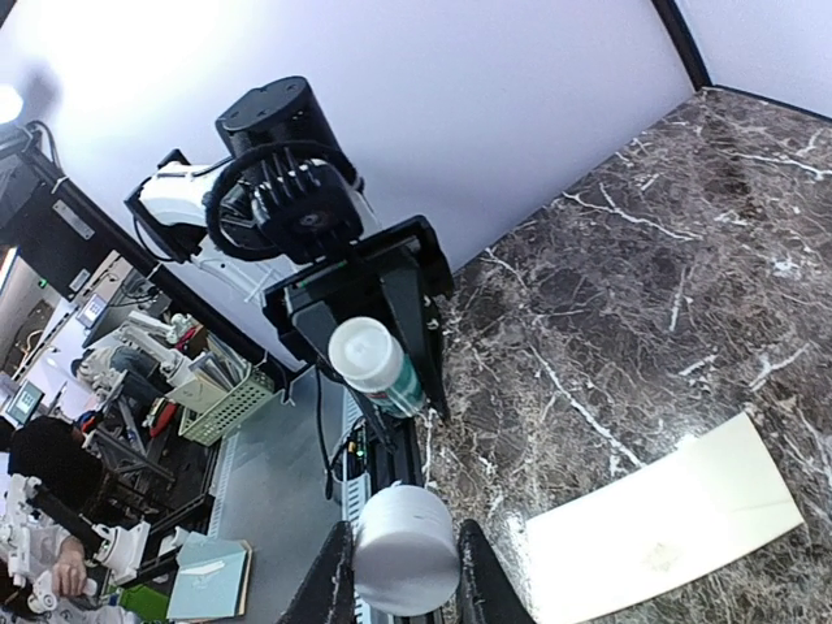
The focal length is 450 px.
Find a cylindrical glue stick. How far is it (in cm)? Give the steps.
Location: (371, 360)
Edge pixels: (357, 387), (400, 349)
Apparent size = sqrt((400 - 357)**2 + (387 - 349)**2) = 57 px
True size ~ 2.0 cm
Depth = focal length * true size / apparent size = 450 * 2.0 / 57 = 15.8 cm
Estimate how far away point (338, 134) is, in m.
0.655
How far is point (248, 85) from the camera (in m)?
0.598
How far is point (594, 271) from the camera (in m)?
0.526
